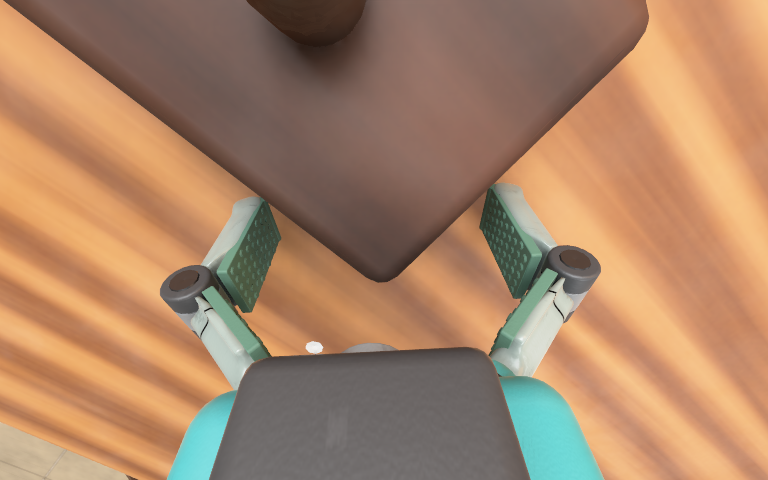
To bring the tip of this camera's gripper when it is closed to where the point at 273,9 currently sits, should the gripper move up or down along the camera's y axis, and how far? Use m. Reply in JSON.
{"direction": "up", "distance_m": 0.025}

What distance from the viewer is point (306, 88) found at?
0.229ft

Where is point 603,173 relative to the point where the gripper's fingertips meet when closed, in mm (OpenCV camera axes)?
(118, -22, 18)

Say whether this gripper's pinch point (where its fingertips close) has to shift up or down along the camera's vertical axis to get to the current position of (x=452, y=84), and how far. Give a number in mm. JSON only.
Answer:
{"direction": "up", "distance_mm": 24}

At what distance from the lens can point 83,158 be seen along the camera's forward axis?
0.148 meters

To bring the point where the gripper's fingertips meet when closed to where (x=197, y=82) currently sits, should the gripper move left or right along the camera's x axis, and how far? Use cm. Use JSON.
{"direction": "left", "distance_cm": 4.1}

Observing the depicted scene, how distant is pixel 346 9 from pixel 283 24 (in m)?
0.012

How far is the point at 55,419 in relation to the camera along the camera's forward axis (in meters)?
0.220

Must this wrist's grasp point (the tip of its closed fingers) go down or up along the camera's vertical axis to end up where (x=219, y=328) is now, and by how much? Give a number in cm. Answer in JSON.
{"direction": "down", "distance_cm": 3.8}

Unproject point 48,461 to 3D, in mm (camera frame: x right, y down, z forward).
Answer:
(-1657, 1094, 1445)

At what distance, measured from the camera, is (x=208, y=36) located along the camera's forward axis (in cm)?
6.6

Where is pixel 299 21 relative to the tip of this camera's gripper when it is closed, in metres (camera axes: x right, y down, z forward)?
(-0.012, -0.024, -0.085)

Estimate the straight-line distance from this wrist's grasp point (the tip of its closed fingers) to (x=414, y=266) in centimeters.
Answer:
5.2

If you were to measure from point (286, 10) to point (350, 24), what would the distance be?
1.8cm

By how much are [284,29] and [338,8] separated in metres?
0.013

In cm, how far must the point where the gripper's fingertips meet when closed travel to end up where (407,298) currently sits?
7.0

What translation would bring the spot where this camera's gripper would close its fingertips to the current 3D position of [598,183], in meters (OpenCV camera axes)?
(0.117, -0.017, 0.020)

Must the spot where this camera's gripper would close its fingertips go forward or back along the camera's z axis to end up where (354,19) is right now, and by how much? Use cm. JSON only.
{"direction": "back", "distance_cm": 7.4}

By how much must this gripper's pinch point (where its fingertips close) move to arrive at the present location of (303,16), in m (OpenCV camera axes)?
(-0.011, -0.025, -0.086)

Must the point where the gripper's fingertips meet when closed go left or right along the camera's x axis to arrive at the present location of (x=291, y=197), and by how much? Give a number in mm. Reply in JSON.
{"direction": "left", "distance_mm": 23}
